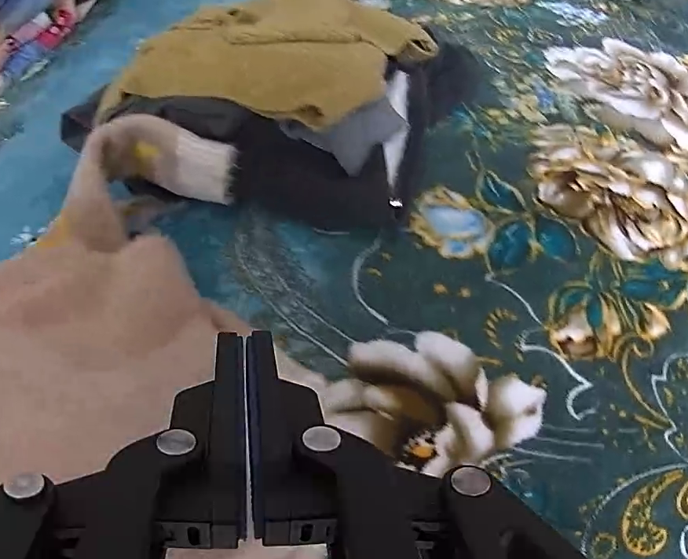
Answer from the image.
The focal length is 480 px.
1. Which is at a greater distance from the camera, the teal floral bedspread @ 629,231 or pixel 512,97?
Pixel 512,97.
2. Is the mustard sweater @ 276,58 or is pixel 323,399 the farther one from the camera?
The mustard sweater @ 276,58.
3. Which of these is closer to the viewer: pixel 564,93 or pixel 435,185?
Pixel 435,185.
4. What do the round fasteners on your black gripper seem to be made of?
Metal
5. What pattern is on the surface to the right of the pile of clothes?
Large flowers with golden scrollwork
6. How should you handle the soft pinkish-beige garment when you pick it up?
Grip gently and avoid snagging it
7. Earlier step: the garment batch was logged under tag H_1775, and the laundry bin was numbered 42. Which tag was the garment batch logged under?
The garment batch was logged under tag H_1775.
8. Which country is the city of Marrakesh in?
Marrakesh is in Morocco.
